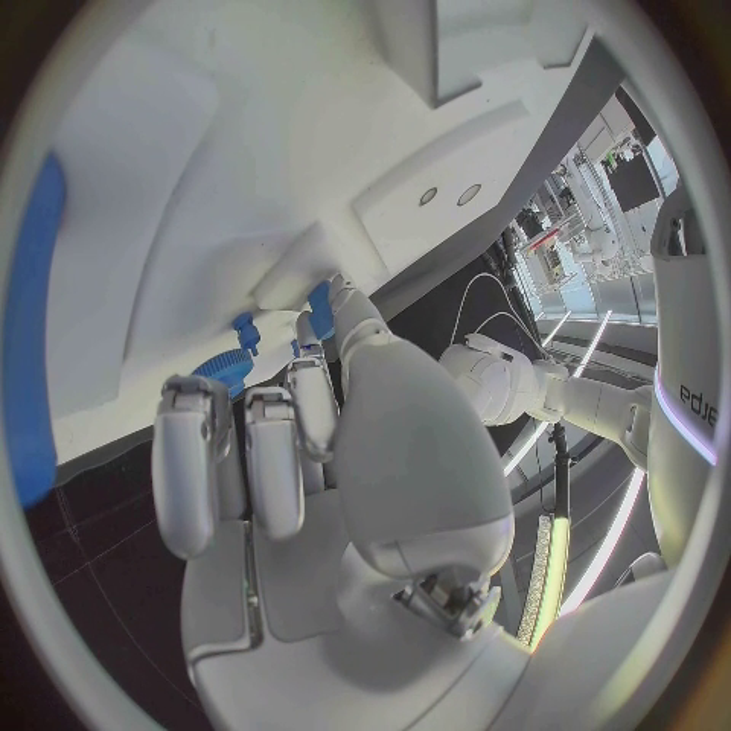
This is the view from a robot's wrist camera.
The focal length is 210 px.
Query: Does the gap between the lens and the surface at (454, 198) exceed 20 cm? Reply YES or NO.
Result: NO
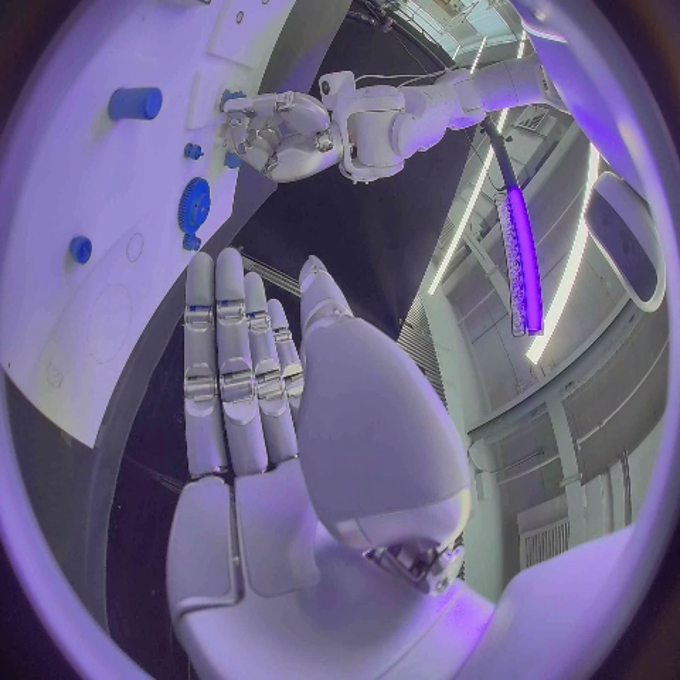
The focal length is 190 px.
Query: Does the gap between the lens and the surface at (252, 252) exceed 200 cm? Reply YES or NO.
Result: NO
